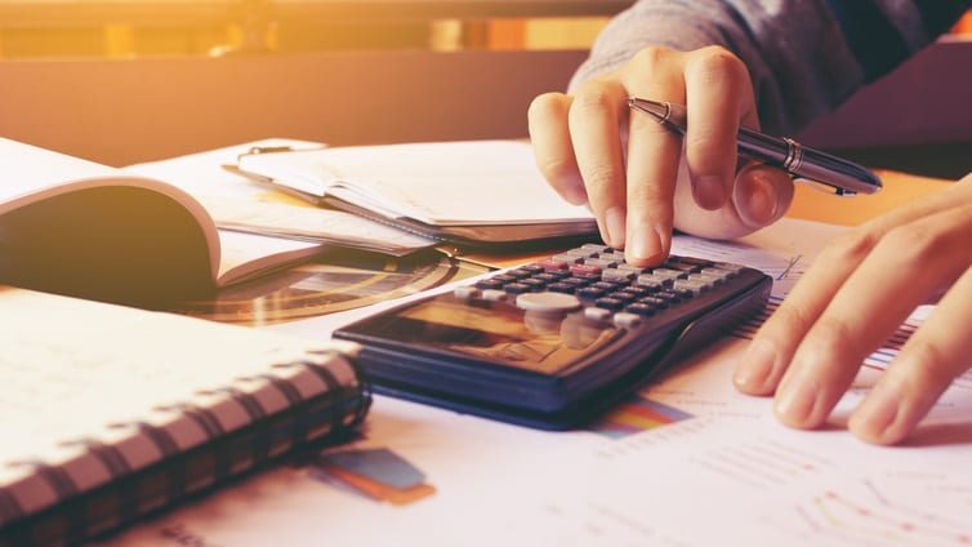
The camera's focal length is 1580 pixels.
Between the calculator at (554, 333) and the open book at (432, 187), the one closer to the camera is the calculator.
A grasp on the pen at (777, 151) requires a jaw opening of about 1.3cm.
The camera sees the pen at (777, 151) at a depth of 71.7cm.
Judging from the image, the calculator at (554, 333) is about 14.3cm long.
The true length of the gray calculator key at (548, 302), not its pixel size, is 2.3cm.
